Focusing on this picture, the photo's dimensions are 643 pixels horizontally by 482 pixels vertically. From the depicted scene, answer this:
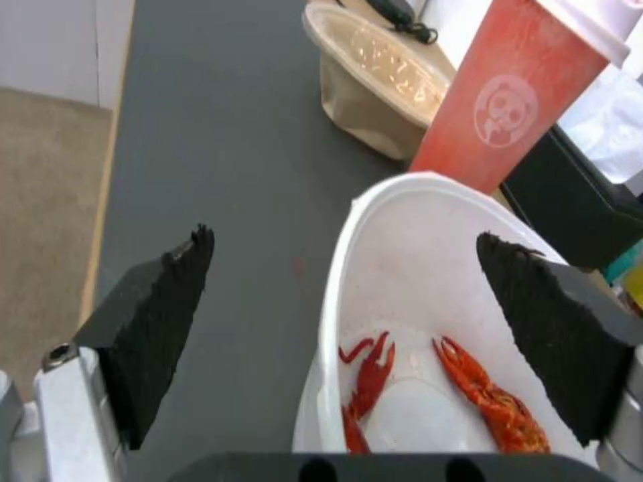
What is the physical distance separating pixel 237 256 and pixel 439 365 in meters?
0.16

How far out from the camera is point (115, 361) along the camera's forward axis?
7.0 centimetres

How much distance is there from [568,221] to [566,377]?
1.406 feet

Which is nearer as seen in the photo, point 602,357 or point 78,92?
point 602,357

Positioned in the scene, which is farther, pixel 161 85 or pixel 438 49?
pixel 438 49

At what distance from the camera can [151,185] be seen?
233 mm

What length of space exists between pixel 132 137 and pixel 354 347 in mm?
207

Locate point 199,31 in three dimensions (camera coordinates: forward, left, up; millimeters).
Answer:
(375, 143, 182)

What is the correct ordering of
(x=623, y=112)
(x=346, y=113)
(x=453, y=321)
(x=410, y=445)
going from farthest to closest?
(x=623, y=112), (x=346, y=113), (x=453, y=321), (x=410, y=445)

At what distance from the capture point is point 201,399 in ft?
0.56

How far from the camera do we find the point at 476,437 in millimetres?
221

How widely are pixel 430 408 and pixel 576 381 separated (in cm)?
15.2

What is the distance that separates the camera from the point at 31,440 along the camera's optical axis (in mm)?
62

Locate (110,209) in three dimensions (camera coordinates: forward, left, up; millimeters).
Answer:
(209, 138, 14)

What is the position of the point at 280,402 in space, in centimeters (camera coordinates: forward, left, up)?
(18.7, 2.4, -7.1)

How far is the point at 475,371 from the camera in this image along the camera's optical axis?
0.23 metres

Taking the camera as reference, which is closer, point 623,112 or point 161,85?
point 161,85

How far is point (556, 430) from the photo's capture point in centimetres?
20.0

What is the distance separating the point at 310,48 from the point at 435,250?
1.149 ft

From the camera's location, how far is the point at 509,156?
0.23 metres

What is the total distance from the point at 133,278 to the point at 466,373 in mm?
218

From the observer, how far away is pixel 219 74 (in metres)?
0.34

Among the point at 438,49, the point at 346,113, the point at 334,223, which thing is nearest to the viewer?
the point at 334,223
